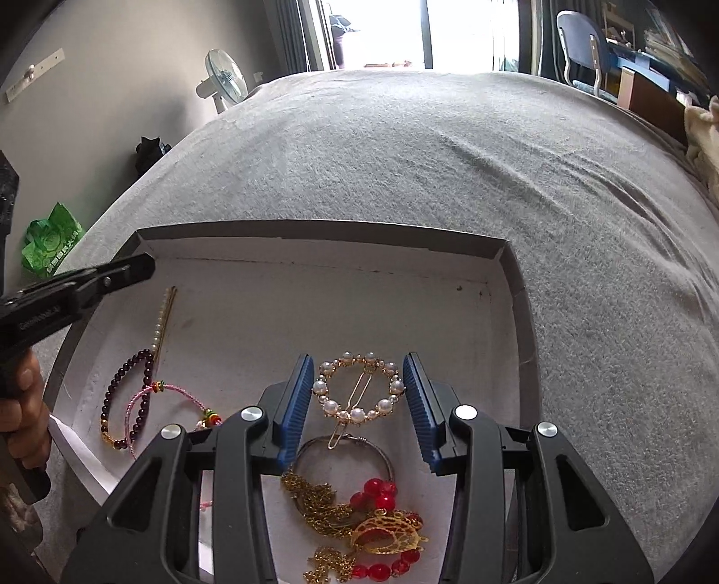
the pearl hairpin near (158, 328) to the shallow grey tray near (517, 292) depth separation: 0.047 m
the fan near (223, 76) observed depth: 1.041 m
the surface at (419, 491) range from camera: 0.095 m
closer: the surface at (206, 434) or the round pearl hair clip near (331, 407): the surface at (206, 434)
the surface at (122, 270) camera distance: 0.122 m
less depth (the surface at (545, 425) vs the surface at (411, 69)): the surface at (545, 425)
